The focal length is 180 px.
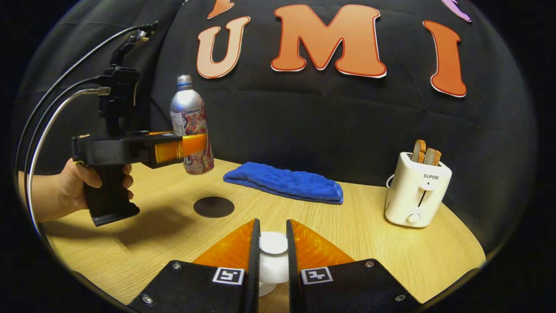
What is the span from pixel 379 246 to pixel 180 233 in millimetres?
387

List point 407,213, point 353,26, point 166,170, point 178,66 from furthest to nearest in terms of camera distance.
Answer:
point 178,66 → point 166,170 → point 353,26 → point 407,213

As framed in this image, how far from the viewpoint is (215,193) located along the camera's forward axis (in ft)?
1.509

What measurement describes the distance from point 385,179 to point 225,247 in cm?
58.5

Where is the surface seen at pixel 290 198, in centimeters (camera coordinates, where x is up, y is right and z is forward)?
(-13.3, 3.6, 48.2)

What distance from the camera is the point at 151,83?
0.762 m

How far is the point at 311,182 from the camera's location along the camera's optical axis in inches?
21.25

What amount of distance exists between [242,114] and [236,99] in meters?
0.074

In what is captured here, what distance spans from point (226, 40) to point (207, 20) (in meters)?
0.270

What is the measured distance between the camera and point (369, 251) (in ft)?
0.852

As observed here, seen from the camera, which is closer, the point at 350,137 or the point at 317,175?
the point at 350,137

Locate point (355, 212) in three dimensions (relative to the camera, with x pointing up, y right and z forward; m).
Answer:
(-0.166, 0.202, 0.408)

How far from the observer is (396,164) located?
49.0 cm

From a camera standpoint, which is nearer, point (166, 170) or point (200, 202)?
point (200, 202)

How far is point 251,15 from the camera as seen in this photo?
504 mm

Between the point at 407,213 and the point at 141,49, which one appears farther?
the point at 141,49

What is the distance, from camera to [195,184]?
19.43 inches

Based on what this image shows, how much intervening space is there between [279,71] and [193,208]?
1.786 ft

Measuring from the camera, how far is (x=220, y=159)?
0.752m

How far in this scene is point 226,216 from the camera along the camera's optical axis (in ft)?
1.186

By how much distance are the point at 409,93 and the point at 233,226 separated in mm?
602

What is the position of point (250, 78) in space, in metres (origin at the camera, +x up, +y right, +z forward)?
(0.326, -0.102, 0.591)

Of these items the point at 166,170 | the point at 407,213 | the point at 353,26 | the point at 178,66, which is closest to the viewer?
the point at 407,213
